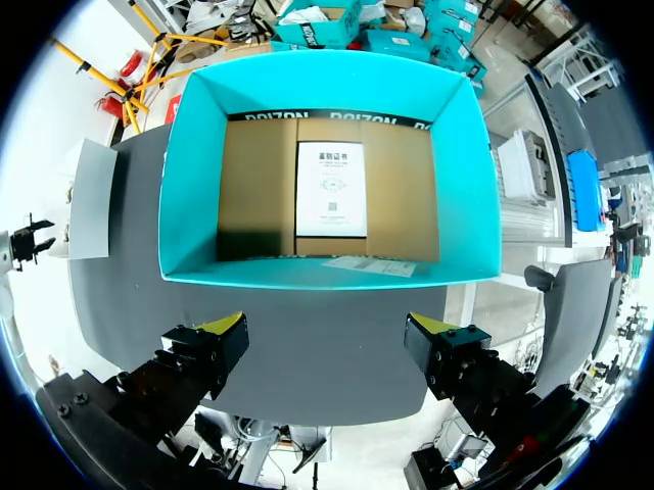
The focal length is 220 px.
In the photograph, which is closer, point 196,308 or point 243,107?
point 243,107

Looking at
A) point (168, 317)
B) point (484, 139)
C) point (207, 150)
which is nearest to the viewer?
point (484, 139)

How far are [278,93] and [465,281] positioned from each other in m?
0.364

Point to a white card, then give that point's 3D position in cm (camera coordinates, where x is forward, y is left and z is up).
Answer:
[330,189], at (34.7, -0.4, 8.7)

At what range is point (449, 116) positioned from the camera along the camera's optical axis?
27.0 centimetres

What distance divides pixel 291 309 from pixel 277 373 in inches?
5.57

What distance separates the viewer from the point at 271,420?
0.354m

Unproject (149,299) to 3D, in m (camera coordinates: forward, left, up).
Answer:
(0.345, 0.398, -0.127)

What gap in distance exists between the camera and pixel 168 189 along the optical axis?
20.0cm

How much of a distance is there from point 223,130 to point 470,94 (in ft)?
1.360

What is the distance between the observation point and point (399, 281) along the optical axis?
0.662ft

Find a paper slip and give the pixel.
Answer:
(368,266)

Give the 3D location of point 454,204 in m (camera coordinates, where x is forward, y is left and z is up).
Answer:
(0.298, -0.200, 0.060)

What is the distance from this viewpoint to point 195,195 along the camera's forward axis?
0.263 metres

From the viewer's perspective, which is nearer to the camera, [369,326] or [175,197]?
[175,197]

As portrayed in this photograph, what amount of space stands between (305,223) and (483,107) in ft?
5.641

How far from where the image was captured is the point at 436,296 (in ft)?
1.156

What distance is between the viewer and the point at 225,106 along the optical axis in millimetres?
288

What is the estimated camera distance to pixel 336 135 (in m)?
0.344
